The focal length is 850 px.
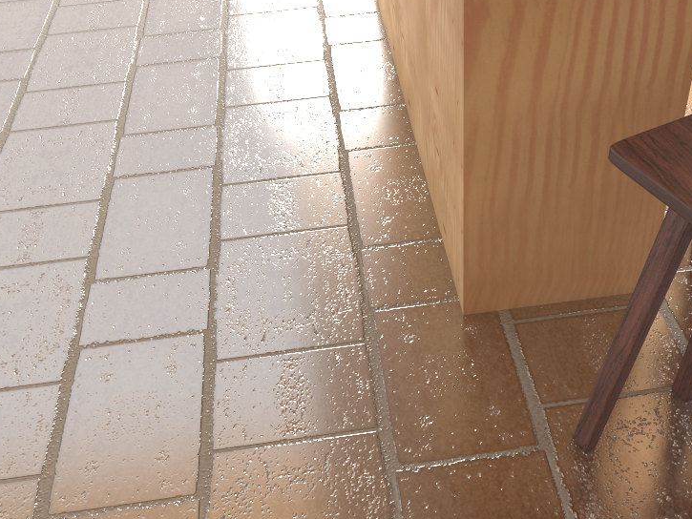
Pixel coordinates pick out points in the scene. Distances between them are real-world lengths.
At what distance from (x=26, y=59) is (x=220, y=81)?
0.93 meters

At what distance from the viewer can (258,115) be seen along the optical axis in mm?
3260

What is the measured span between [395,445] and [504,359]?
39 centimetres

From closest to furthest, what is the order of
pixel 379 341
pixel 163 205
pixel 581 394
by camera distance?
pixel 581 394, pixel 379 341, pixel 163 205

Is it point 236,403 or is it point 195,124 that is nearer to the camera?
point 236,403

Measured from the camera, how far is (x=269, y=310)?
244cm

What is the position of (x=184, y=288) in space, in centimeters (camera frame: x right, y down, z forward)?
(-48, 9, 255)

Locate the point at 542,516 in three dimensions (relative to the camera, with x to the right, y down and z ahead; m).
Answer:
(0.44, 0.57, 1.85)

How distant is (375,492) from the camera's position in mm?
1946

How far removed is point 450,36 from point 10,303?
4.97ft

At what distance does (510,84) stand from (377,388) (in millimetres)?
835

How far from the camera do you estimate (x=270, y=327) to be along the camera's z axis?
7.84 ft

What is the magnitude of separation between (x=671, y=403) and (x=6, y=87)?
2895mm

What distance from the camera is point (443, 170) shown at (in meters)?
2.39

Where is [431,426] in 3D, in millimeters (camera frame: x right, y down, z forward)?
(212, 413, 2072)

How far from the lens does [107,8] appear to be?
4.12 meters

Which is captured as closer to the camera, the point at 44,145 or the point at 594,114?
the point at 594,114

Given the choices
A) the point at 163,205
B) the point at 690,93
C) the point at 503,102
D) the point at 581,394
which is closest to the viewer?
the point at 503,102

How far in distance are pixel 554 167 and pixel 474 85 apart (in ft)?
1.05

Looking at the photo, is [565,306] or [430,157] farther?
[430,157]

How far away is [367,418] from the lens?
211 centimetres

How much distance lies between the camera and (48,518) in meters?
1.99

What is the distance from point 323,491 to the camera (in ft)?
6.44
